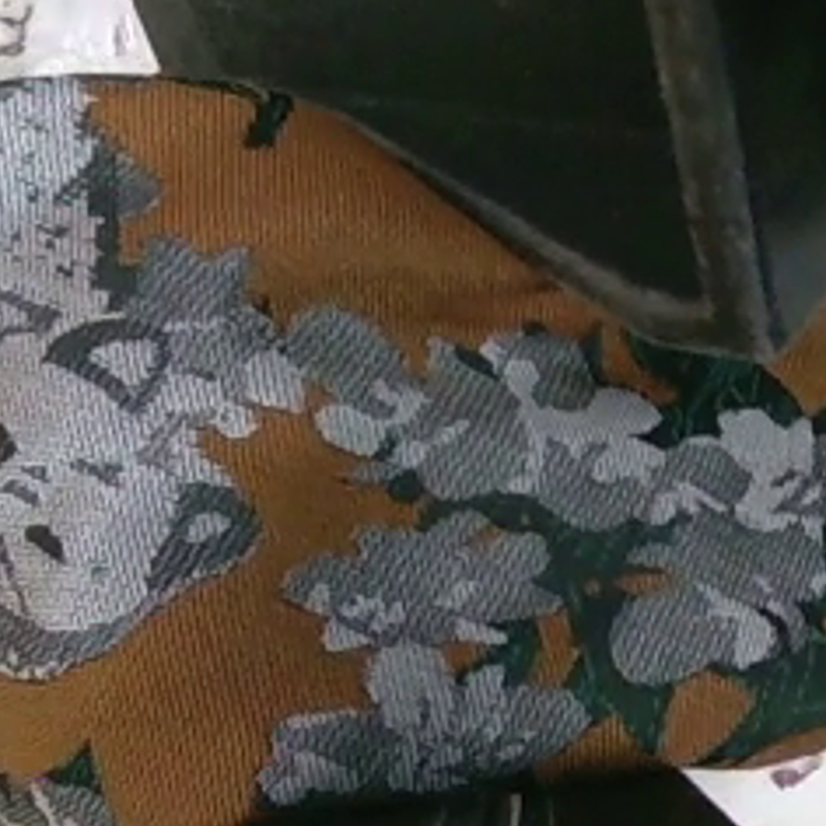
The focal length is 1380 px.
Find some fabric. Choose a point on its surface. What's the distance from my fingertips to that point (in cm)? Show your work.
Where the fingertips would meet: pixel (530, 639), depth ~ 14.9 cm
Fabric: pixel (236, 498), depth ~ 9.0 cm
Forward = object depth - fingertip depth = 9.0 - 14.9 = -5.9 cm
Right of the fingertips ~ -1.7 cm
Down from the fingertips ~ -1.7 cm
Distance = sqrt(forward**2 + right**2 + down**2) = sqrt((-5.9)**2 + (-1.7)**2 + (-1.7)**2) = 6.4 cm
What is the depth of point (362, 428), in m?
0.093
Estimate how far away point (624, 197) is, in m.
0.087
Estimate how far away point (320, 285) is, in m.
0.091
